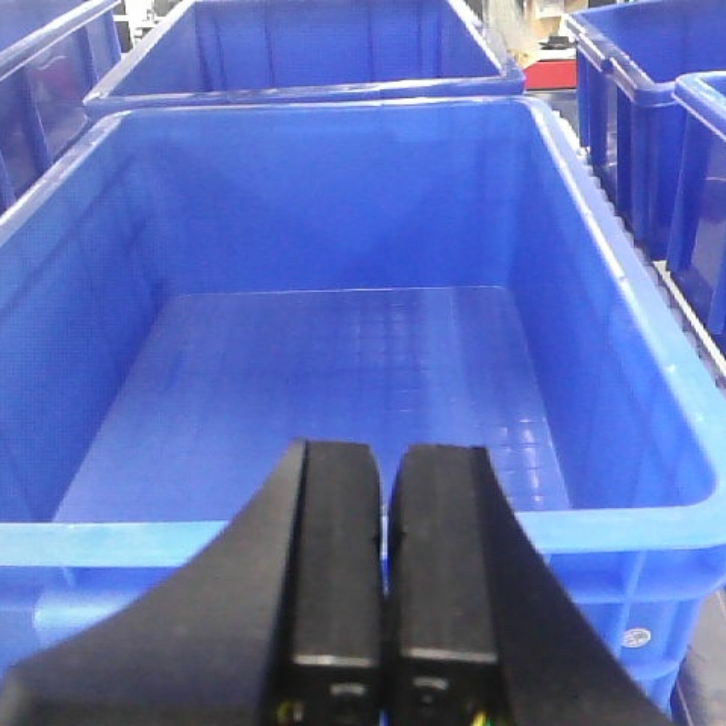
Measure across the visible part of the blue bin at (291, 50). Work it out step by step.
Physical size: about 34.8 cm
Opposite edges: (123, 60), (496, 39)
Apparent size = sqrt((496 - 123)^2 + (60 - 39)^2) = 374 px
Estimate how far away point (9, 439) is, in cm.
37.8
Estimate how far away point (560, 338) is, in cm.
43.8
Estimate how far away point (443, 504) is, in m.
0.104
